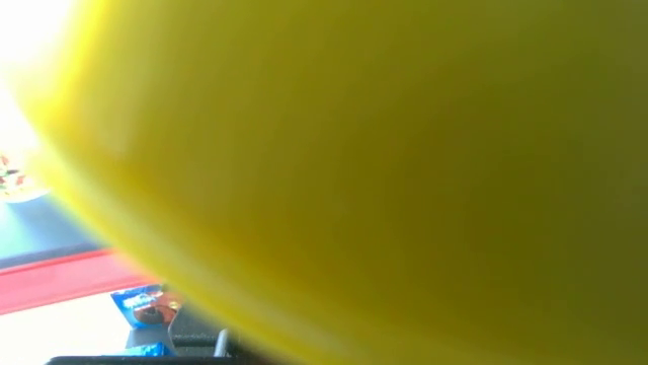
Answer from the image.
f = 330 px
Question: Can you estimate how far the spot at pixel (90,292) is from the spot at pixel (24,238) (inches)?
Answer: Around 2.7 in.

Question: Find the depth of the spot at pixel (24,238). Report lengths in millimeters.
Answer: Around 263 mm.

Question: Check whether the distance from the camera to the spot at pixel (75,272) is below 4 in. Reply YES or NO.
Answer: NO.

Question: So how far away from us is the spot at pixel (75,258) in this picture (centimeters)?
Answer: Around 25.4 cm.

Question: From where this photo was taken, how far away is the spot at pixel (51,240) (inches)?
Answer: Around 10.3 in.

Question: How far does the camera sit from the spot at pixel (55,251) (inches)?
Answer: Around 10.0 in.

